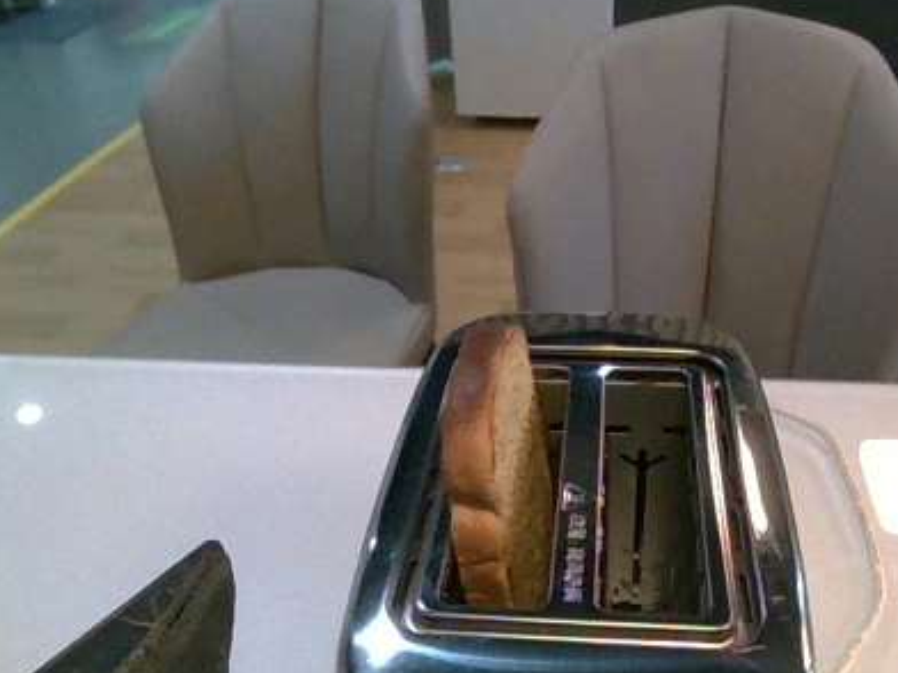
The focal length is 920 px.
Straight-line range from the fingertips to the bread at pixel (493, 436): 8.8 in.
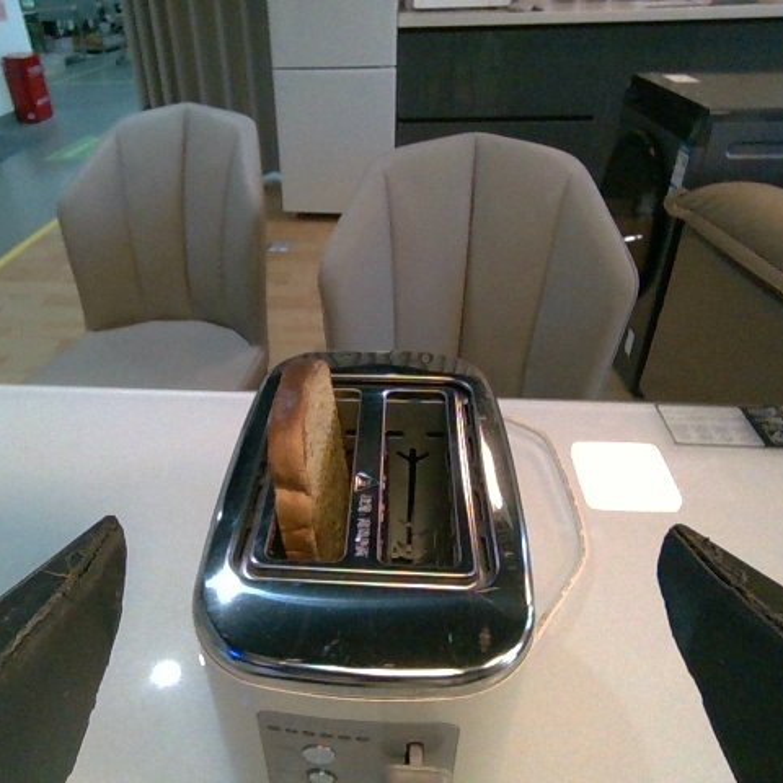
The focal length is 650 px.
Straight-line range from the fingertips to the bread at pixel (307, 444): 8.9 in.
